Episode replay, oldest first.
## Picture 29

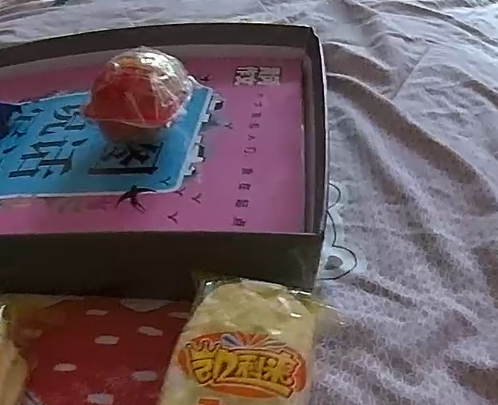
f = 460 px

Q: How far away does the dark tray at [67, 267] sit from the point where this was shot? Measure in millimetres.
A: 168 mm
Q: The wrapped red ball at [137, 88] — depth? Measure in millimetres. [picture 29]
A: 215 mm
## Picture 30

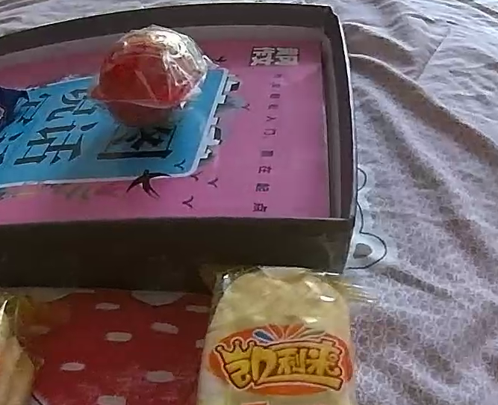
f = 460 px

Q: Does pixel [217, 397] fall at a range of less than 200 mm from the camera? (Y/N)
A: Y
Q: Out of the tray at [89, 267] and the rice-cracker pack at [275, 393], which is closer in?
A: The rice-cracker pack
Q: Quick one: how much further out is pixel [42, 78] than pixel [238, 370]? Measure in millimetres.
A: 208 mm
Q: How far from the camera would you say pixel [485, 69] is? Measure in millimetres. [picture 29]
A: 363 mm
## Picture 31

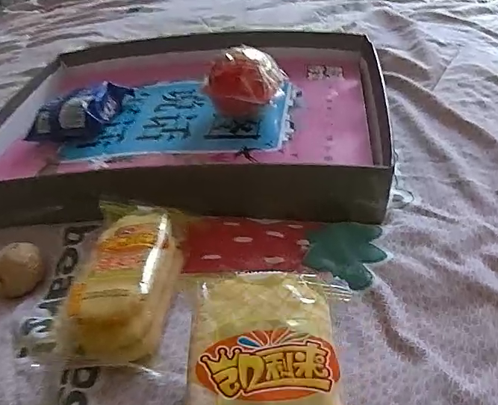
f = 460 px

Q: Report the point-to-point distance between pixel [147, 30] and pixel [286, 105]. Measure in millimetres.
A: 272 mm
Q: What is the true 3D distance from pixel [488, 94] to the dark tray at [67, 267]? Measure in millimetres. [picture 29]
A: 316 mm
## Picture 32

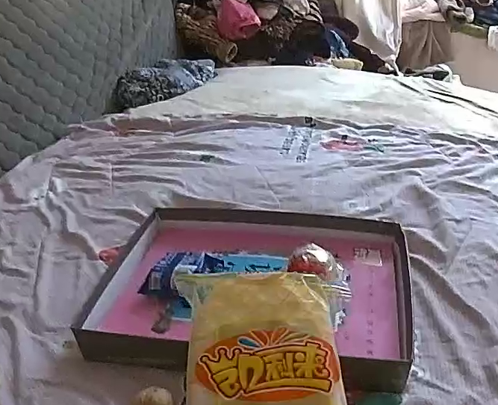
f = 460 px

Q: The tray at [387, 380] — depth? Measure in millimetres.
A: 336 mm
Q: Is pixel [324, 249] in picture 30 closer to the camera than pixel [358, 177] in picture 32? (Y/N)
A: Y
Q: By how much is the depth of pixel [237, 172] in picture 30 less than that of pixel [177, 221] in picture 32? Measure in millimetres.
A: 378 mm
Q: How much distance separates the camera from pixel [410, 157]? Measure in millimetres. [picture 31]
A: 296 mm
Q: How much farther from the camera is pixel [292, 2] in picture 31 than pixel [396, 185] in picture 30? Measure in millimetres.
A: 375 mm
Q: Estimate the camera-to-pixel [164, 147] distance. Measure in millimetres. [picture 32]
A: 854 mm
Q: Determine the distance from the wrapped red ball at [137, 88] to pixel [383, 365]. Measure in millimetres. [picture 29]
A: 165 mm
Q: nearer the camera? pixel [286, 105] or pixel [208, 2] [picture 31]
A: Pixel [286, 105]
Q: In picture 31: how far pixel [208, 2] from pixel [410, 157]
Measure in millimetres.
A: 435 mm
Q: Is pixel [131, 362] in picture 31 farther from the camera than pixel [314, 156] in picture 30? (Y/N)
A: N
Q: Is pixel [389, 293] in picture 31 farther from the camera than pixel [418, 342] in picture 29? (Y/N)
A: Y
